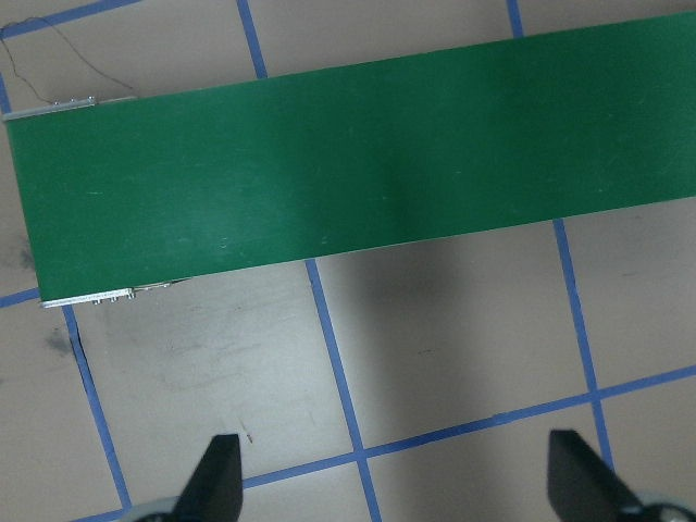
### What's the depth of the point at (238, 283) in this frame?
roughly 0.491 metres

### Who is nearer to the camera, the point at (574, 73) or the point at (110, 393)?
the point at (574, 73)

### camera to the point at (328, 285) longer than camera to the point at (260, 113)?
yes

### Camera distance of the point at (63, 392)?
roughly 0.498 metres

